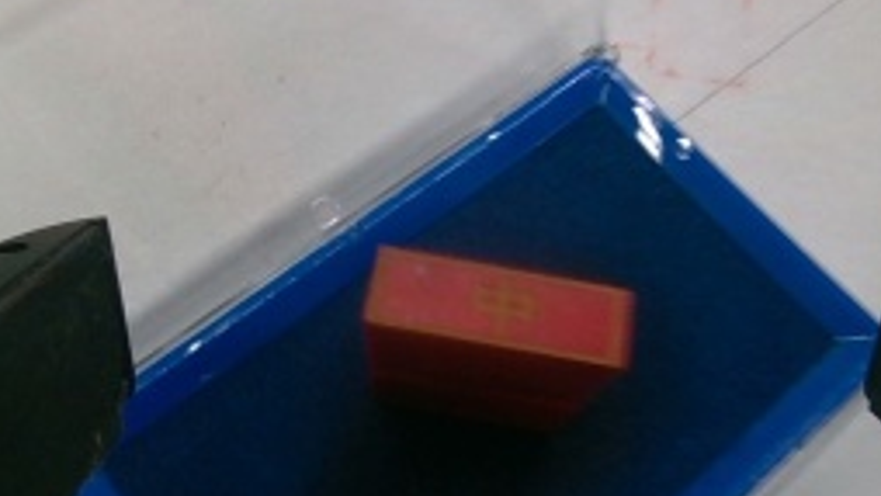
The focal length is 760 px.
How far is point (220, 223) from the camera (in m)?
0.16
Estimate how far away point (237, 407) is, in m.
0.13
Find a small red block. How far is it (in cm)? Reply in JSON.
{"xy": [501, 331], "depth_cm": 10.4}
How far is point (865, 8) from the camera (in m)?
0.19
